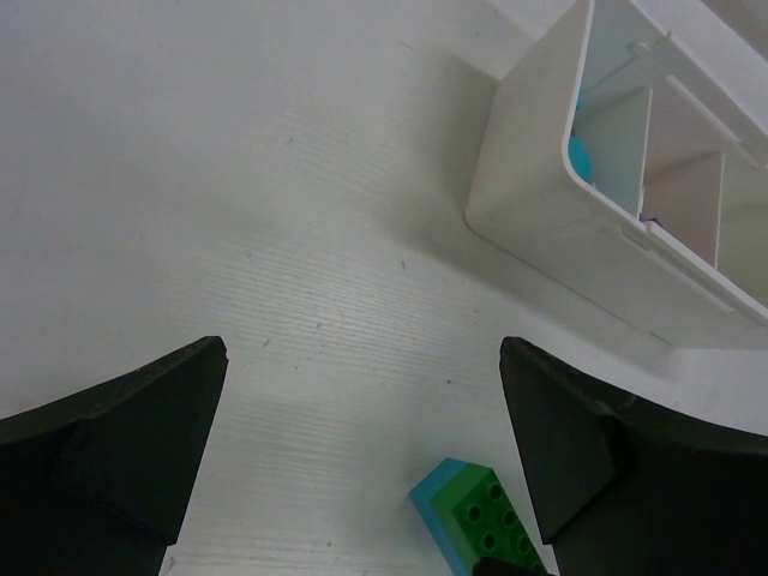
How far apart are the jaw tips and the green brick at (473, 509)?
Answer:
~4.9 inches
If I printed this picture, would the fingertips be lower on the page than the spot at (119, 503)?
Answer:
no
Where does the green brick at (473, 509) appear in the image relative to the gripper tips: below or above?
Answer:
below
